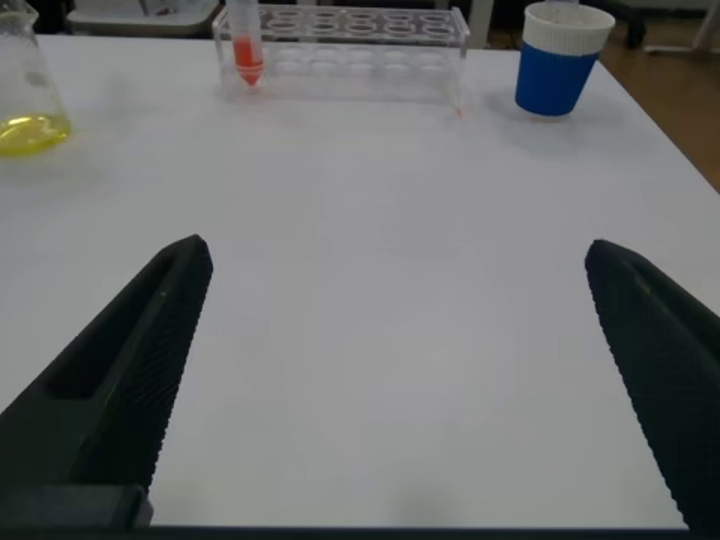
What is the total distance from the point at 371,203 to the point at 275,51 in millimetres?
228

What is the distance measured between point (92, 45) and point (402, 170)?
1.511 ft

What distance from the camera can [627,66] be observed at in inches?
99.56

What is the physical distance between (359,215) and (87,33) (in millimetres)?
2184

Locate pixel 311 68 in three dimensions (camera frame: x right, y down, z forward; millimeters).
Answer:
(-50, -206, 499)

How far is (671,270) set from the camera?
328 millimetres

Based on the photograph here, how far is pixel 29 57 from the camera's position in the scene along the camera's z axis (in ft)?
1.272

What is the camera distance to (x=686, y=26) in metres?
3.061

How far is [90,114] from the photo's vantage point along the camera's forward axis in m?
0.474

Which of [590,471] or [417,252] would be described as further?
[417,252]

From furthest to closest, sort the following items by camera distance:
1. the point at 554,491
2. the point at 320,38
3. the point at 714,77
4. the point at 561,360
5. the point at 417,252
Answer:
the point at 714,77
the point at 320,38
the point at 417,252
the point at 561,360
the point at 554,491

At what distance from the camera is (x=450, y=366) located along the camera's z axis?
26.9 centimetres

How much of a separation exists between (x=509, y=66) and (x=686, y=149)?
1760mm

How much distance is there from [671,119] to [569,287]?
7.448 feet

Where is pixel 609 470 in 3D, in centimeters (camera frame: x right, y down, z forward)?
(11.9, 9.5, 22.8)

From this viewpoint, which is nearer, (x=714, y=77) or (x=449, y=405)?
(x=449, y=405)

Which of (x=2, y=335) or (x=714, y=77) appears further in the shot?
(x=714, y=77)

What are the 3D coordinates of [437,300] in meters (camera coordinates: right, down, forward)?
(0.048, 0.019, 0.305)

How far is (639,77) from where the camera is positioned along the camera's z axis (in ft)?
7.979

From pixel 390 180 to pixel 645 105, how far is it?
2.307 metres

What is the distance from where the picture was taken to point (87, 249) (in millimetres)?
332

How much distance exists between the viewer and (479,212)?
0.373m

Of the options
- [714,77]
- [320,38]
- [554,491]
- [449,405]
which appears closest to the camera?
[554,491]
